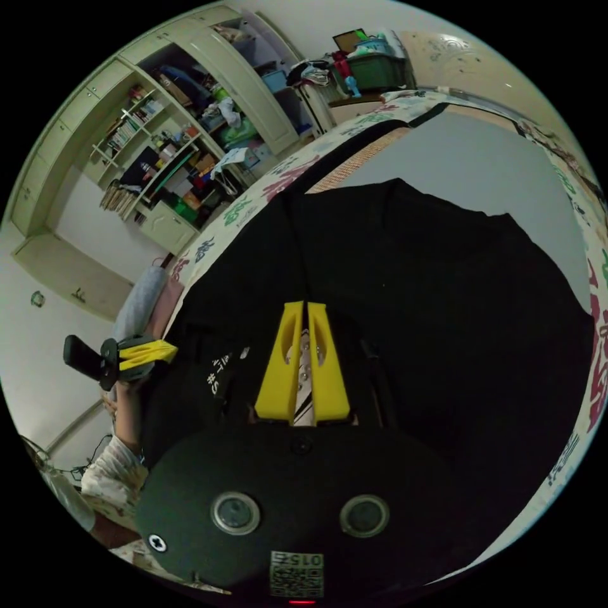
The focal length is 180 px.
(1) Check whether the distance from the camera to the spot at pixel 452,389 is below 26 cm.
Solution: Yes.
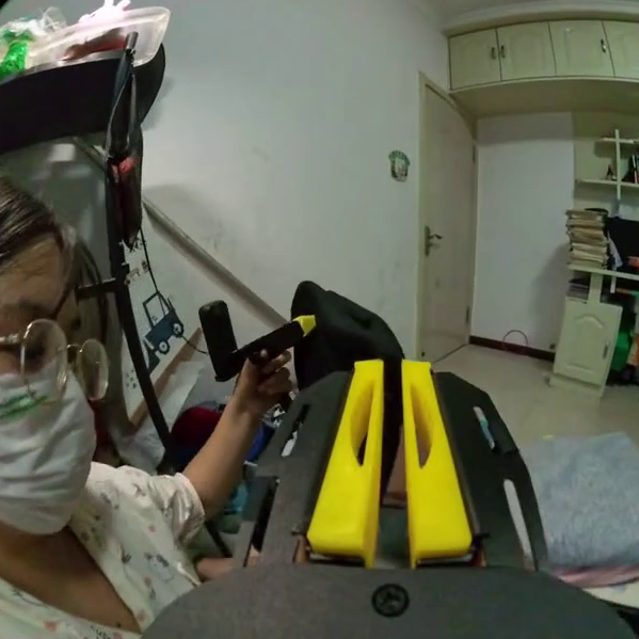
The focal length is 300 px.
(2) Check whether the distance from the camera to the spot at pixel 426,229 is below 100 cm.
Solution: No.
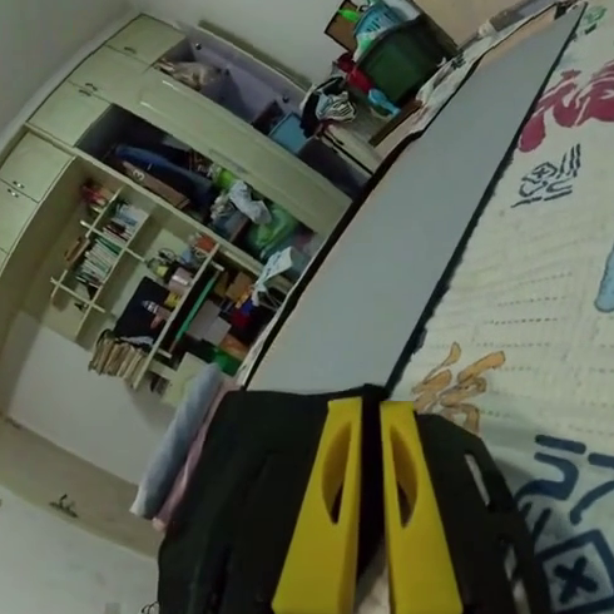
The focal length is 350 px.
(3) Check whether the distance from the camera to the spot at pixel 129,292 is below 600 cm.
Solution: Yes.
